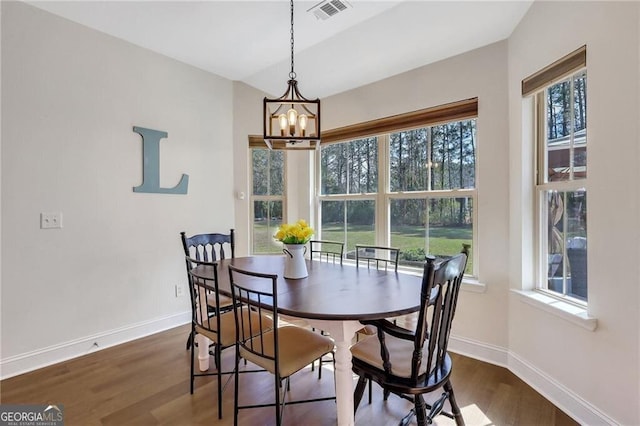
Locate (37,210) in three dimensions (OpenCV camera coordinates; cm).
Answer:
(-217, -2, 239)

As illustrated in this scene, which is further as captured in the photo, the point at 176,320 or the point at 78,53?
the point at 176,320

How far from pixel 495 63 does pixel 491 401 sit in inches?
97.0

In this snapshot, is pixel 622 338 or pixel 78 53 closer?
pixel 622 338

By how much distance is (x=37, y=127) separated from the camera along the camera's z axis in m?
2.39

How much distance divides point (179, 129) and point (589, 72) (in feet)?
10.9

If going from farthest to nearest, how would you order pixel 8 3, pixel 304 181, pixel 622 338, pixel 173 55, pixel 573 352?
pixel 304 181
pixel 173 55
pixel 8 3
pixel 573 352
pixel 622 338

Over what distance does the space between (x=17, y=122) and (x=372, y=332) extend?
300cm

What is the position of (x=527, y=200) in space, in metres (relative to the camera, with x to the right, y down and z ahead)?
(1.53, -0.09, 2.31)

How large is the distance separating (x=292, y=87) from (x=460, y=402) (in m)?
2.33

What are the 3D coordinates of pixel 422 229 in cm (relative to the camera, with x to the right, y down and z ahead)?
(99, 16, 303)

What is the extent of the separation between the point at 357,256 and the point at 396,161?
1.22m

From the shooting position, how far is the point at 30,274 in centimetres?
237

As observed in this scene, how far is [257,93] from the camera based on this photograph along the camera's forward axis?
379cm

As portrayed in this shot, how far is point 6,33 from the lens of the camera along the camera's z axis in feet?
7.39

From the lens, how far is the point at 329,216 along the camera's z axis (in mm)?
3867

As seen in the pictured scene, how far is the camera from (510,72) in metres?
2.40

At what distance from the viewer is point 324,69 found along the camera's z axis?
10.4 ft

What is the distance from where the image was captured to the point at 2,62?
88.3 inches

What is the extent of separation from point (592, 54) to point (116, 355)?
12.8 ft

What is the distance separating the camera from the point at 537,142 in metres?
2.29

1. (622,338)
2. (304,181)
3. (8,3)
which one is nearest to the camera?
(622,338)
